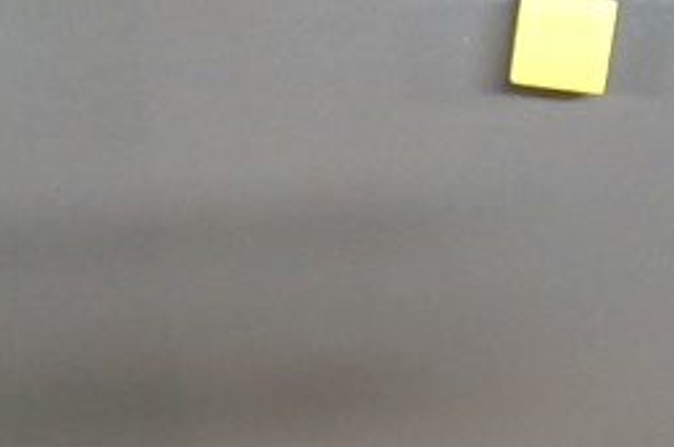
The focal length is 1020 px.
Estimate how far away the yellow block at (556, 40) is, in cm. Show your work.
Real size ≈ 4.8 cm
Edges: (517, 35), (608, 48)
Size in the image = √((608 − 517)² + (48 − 35)²) = 92 px
Distance = focal length × real size / size in the image = 1020 × 4.8 / 92 = 53.2 cm
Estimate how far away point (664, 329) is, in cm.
61.7
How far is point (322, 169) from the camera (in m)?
0.60
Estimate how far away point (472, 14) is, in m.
0.58
